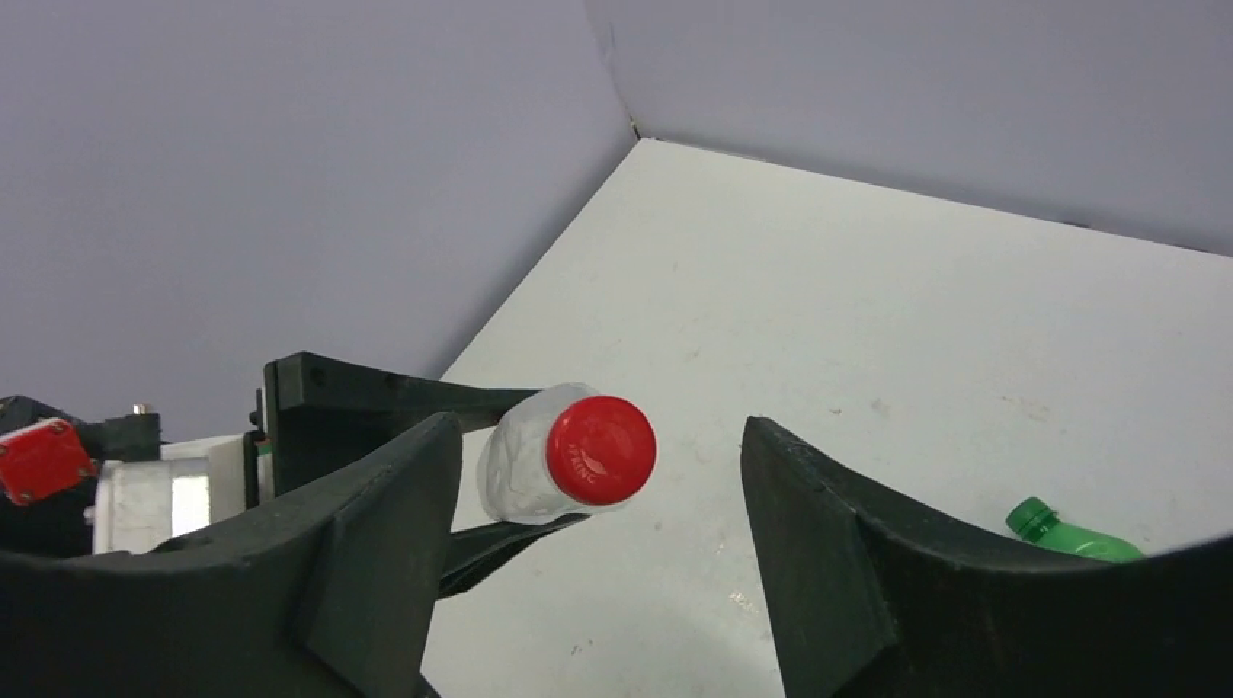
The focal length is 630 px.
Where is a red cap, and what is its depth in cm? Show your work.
Pixel: (601, 435)
Edges: (562, 489), (640, 411)
Apparent size = sqrt((640 - 562)**2 + (489 - 411)**2) = 110 px
Actual size ~ 3.0 cm
Depth = focal length * actual size / apparent size = 630 * 3.0 / 110 = 17.2 cm
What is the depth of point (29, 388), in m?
0.51
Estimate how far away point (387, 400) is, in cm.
26.1
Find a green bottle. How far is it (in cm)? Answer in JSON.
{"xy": [1034, 522], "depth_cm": 44.7}
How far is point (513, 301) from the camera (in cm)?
83.6
